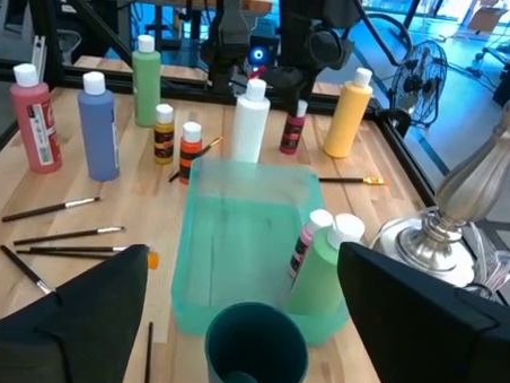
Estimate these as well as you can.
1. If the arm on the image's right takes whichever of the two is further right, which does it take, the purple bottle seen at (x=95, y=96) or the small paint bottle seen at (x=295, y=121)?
the small paint bottle
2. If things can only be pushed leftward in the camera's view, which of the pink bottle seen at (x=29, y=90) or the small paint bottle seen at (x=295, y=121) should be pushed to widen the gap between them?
the pink bottle
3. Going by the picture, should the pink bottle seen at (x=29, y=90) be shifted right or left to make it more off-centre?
left
